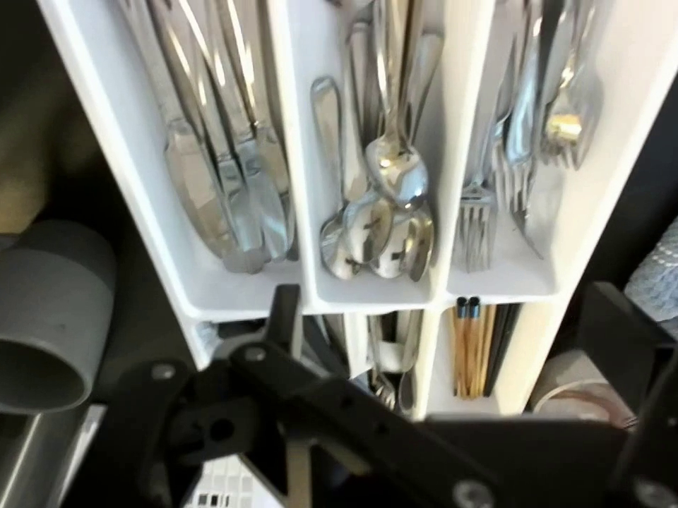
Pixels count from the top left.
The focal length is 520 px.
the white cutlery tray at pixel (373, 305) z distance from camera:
37.6 cm
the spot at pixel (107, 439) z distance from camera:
8.9 cm
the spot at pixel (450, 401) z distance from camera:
47.8 cm
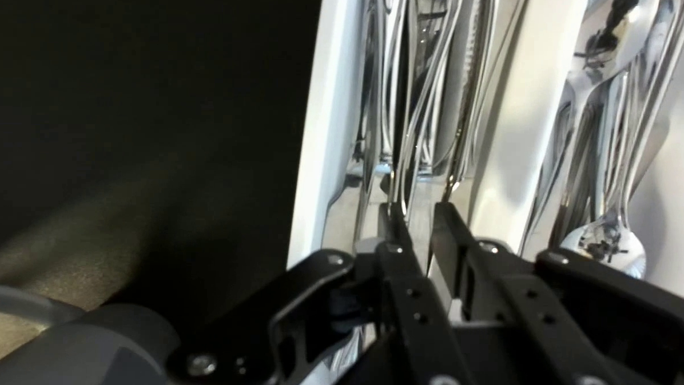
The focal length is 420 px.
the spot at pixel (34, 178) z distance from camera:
22.1 cm
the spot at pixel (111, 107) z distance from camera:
21.2 cm
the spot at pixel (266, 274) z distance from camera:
23.4 cm
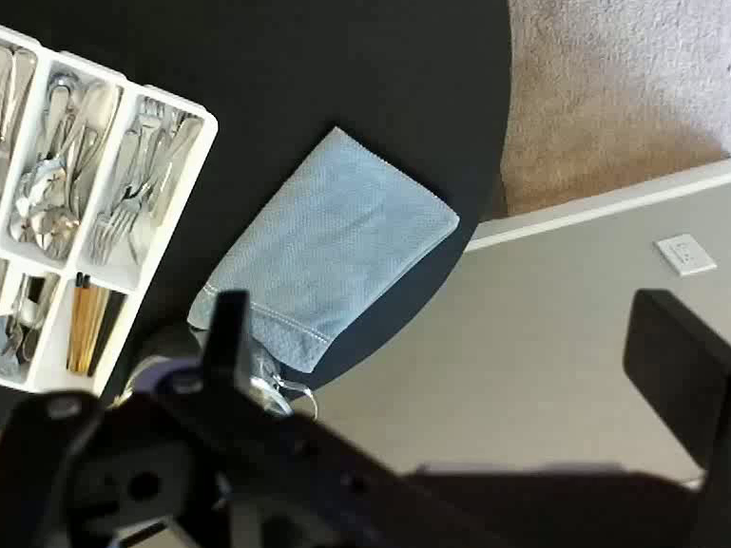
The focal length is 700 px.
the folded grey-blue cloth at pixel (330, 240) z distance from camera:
90.0 cm
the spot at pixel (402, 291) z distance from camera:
98.6 cm
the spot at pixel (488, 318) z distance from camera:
164.0 cm
